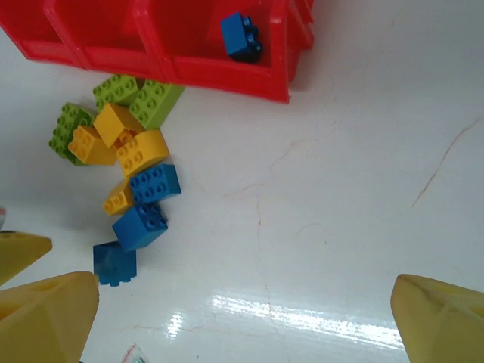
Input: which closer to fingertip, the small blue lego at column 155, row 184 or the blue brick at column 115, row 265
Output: The small blue lego.
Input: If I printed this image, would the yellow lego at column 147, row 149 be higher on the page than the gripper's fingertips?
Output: Yes.
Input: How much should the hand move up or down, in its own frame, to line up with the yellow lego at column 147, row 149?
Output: Down by 36 millimetres.
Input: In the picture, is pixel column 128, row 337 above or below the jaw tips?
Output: Below.
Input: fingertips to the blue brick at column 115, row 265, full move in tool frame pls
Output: Left by 135 millimetres, down by 146 millimetres and forward by 168 millimetres.
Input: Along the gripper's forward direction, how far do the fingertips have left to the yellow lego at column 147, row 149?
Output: 219 millimetres.
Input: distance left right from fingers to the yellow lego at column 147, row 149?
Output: Left by 100 millimetres.
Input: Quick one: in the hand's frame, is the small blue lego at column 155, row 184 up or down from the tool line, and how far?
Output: Down by 65 millimetres.
